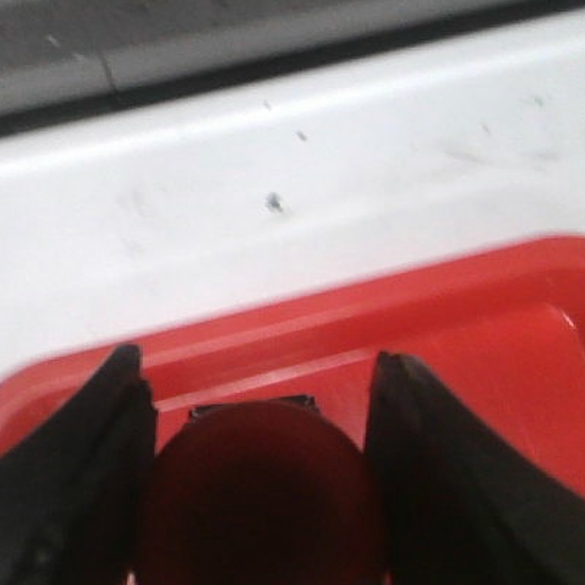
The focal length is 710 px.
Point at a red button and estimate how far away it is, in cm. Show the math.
Location: (262, 513)
Opposite edges: (142, 509), (379, 509)
Apparent size = 379 - 142 = 237 px
Actual size ≈ 3.5 cm
Depth = focal length * actual size / apparent size = 710 * 3.5 / 237 = 10.5 cm
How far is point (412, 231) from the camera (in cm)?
30.3
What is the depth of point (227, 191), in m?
0.310
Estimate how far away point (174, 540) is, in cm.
10.1
